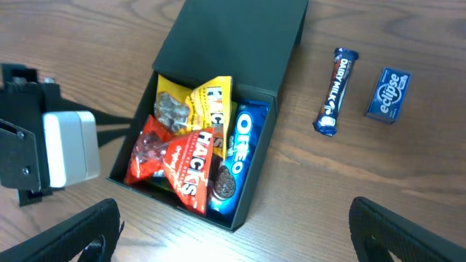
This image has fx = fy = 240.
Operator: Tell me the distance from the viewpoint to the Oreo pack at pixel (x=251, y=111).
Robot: 33.8 cm
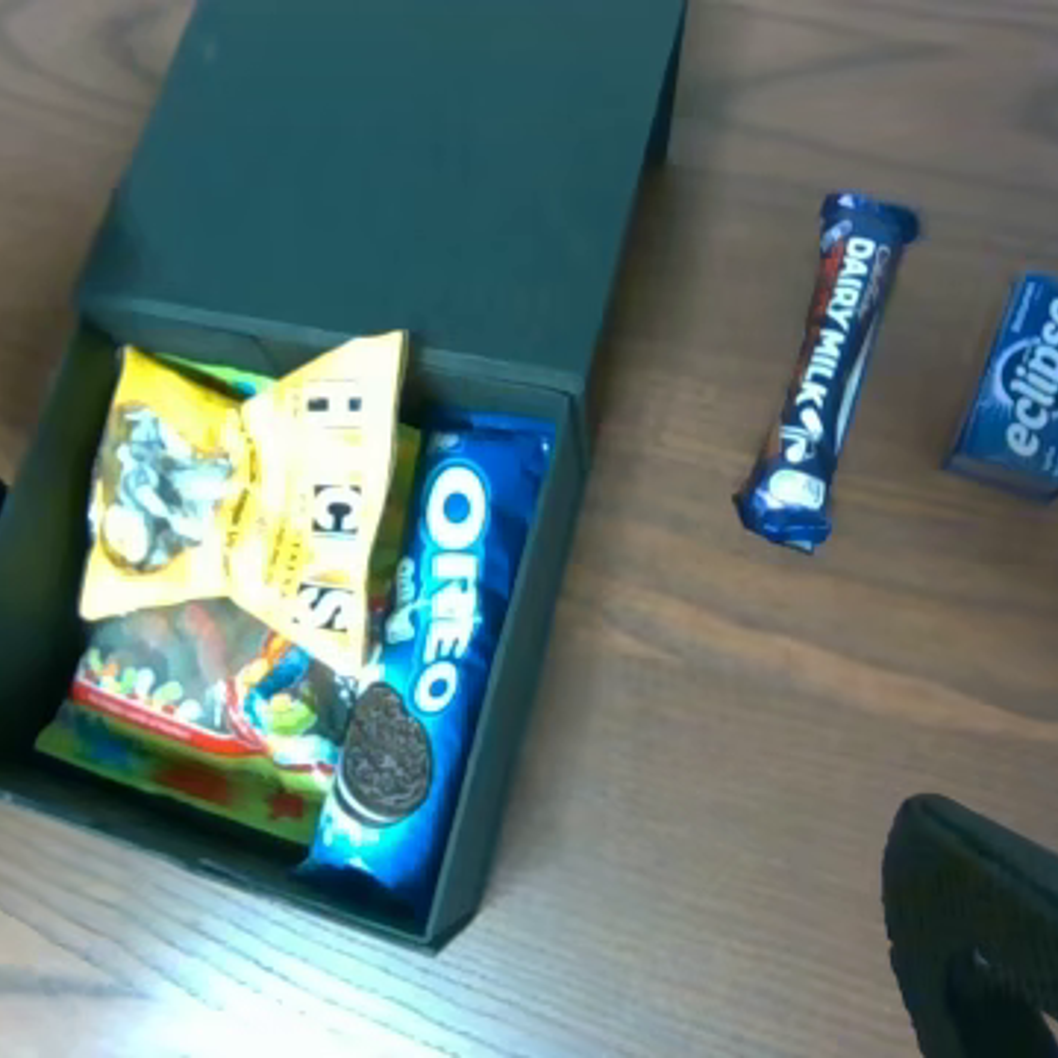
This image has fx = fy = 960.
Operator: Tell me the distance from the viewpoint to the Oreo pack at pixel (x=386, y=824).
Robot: 31.0 cm
